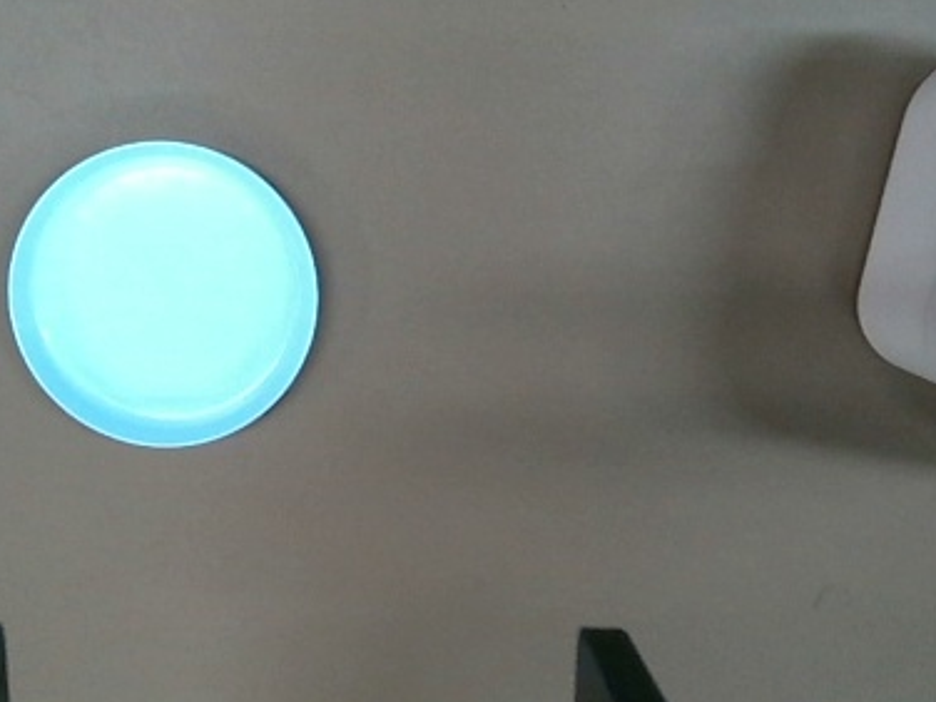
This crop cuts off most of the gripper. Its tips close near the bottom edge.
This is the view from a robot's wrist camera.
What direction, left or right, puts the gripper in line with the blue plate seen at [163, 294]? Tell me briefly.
Easy: left.
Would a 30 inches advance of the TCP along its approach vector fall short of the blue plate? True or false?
False
